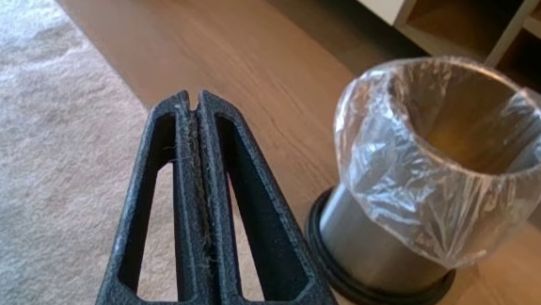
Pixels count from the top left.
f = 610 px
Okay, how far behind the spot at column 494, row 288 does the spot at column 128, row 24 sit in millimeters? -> That's about 234 millimetres.
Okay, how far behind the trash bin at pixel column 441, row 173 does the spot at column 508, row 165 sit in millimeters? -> That's about 121 millimetres.
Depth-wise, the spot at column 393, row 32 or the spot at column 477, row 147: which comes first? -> The closer one is the spot at column 477, row 147.
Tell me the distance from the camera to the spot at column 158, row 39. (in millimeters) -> 1241 millimetres, roughly.
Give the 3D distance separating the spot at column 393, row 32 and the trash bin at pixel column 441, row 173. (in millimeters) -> The distance is about 759 millimetres.
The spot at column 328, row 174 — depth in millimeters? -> Looks like 1095 millimetres.
